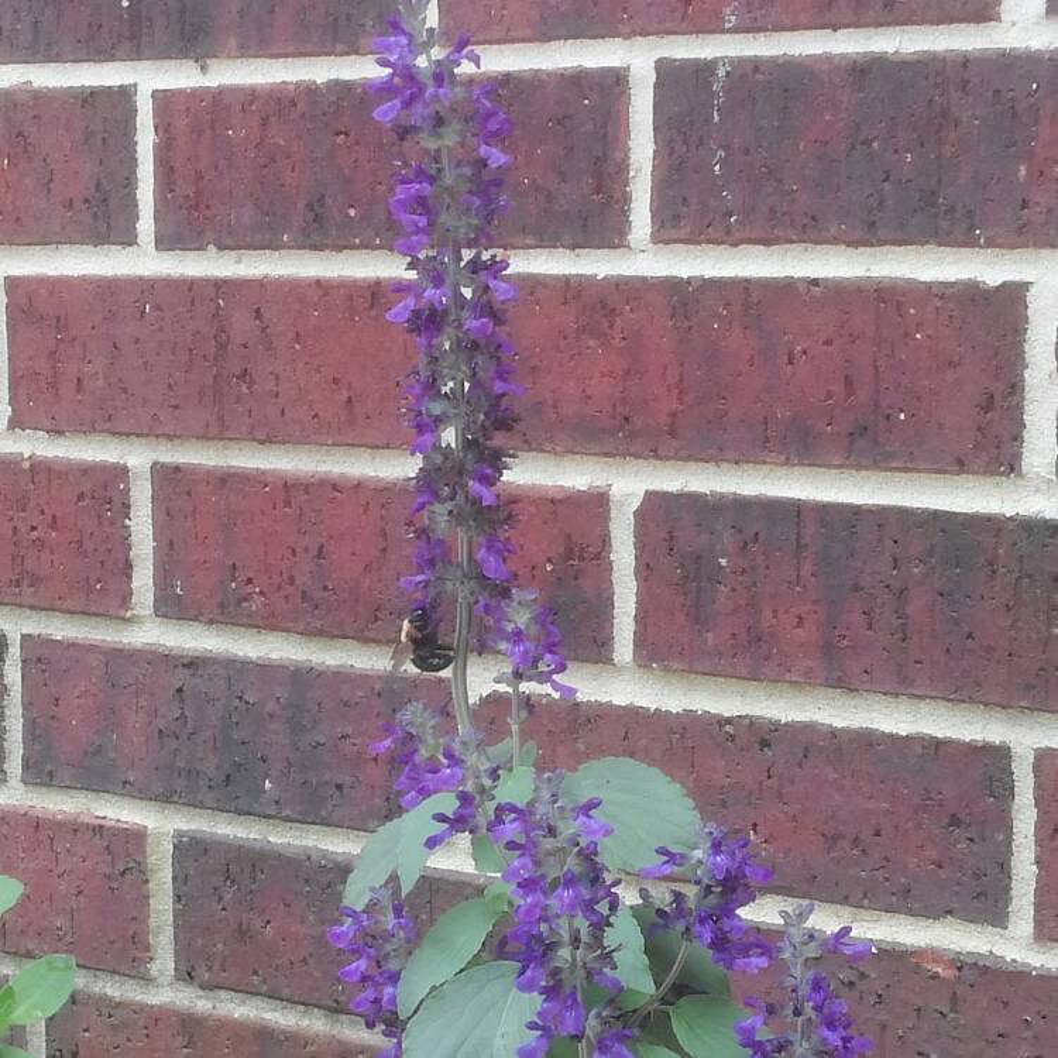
Is the green leaf located at <636, 810> small enough across to fit a 7.6 centimetres opening?
Answer: Yes
Is the flower cluster located at <714, 899> small enough across to fit a 2 centimetres opening?
Answer: No
From where this photo was taken, how far away is the flower cluster located at <714, 899>? Write numbers in words.
Answer: Seventy-five centimetres
